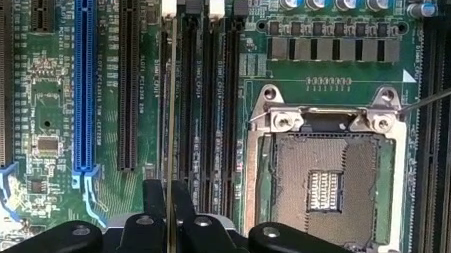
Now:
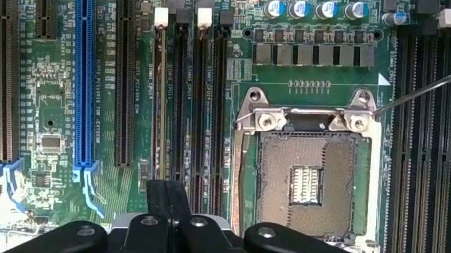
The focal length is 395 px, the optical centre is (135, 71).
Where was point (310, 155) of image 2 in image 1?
[329, 158]
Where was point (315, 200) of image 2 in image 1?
[334, 207]
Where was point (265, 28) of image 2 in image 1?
[281, 20]
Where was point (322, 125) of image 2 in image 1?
[342, 125]
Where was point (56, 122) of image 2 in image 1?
[53, 123]
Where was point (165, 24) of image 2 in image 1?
[173, 15]
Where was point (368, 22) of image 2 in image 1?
[392, 14]
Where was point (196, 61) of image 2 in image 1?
[206, 56]
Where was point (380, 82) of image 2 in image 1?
[405, 79]
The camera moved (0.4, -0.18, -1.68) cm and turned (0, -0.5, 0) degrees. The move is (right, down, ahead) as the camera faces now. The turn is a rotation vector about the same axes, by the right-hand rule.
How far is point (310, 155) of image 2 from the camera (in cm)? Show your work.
In image 1: (329, 158)
Lens distortion: small
Without the rotation = (329, 158) rotated by (0, 0.5, 0) degrees = (333, 158)
Shift in x = 333 − 310 = 23 px
Pixels from centre = 333 − 135 = 198 px
Depth = (focal length × move right − pixels from centre × move ahead) ÷ shift = (395 × 0.4 − 198 × (-1.68)) ÷ 23 = (158 − (-332.64)) ÷ 23 = 490.64 ÷ 23 = 21.3 cm
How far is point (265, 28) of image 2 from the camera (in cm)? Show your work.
In image 1: (281, 20)
Lens distortion: small
Without the rotation = (281, 20) rotated by (0, 0.5, 0) degrees = (285, 20)
Shift in x = 285 − 265 = 20 px
Pixels from centre = 285 − 135 = 150 px
Depth = (focal length × move right − pixels from centre × move ahead) ÷ shift = (395 × 0.4 − 150 × (-1.68)) ÷ 20 = (158 − (-252)) ÷ 20 = 410 ÷ 20 = 20.5 cm
